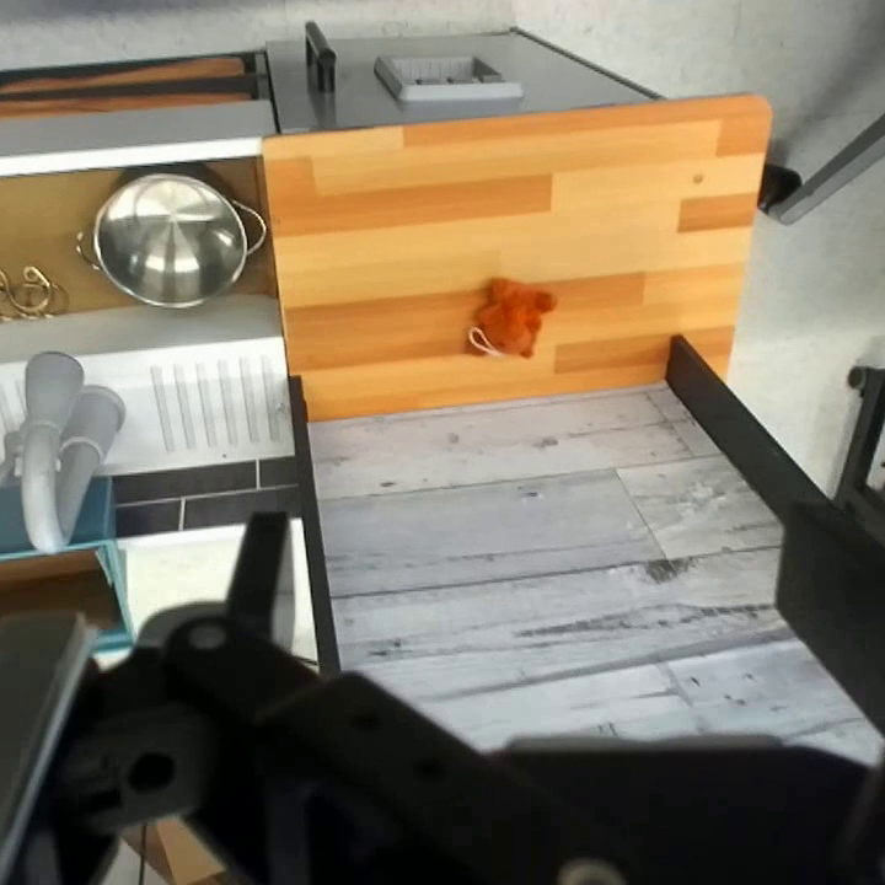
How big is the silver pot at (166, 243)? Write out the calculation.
Physical span ~ 11.7 cm
Opposite edges: (111, 196), (234, 282)
Span in the image = sqrt((234 - 111)**2 + (282 - 196)**2) = 150 px
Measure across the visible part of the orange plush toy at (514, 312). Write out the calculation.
Physical span ~ 6.3 cm
Opposite edges: (495, 355), (527, 286)
Span in the image = sqrt((527 - 495)**2 + (355 - 286)**2) = 76 px
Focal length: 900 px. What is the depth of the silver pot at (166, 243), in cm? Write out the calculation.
Distance from the camera = focal length * physical span / span in the image = 900 * 11.7 / 150 = 70.2 cm
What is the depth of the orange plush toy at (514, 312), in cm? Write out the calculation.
Distance from the camera = focal length * physical span / span in the image = 900 * 6.3 / 76 = 74.6 cm
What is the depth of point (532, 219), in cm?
71.3
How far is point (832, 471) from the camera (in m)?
1.555
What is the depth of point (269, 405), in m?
0.769
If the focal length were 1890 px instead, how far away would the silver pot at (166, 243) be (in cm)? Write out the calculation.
Distance from the camera = focal length * physical span / span in the image = 1890 * 11.7 / 150 = 147.4 cm
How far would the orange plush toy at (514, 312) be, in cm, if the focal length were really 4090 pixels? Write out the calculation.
Distance from the camera = focal length * physical span / span in the image = 4090 * 6.3 / 76 = 339.0 cm
